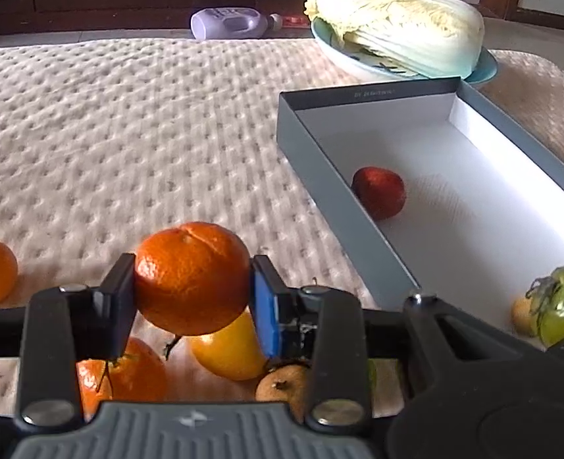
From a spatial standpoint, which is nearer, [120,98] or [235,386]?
[235,386]

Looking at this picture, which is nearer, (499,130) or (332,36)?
(499,130)

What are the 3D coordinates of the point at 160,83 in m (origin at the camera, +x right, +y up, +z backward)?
(-0.108, 0.131, -0.419)

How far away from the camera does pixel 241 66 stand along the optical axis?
45.8 centimetres

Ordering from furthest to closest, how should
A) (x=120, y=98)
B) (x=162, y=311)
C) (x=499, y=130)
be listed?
(x=120, y=98)
(x=499, y=130)
(x=162, y=311)

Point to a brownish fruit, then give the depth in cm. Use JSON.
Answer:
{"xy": [282, 384], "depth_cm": 20.0}

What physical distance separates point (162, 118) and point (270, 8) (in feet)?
5.173

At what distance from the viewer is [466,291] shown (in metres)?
0.274

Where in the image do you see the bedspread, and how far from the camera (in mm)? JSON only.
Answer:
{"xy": [64, 134], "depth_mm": 346}

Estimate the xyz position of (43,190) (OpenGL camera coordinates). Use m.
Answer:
(-0.156, 0.023, -0.297)

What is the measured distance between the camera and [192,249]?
0.449ft

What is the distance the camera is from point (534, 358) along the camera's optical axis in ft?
0.249

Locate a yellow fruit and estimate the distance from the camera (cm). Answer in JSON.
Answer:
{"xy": [230, 355], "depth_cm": 20.6}

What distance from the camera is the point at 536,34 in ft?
7.708

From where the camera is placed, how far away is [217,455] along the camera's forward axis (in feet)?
0.191

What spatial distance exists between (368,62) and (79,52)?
1.002 feet

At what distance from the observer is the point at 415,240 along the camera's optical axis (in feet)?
0.989

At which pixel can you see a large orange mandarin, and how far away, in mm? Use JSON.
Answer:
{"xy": [192, 276], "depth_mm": 133}

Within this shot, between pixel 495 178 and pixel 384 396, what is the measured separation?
0.223 m

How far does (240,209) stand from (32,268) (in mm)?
132

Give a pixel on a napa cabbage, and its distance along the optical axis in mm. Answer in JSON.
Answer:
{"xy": [394, 22], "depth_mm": 448}

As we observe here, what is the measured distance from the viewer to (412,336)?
91mm
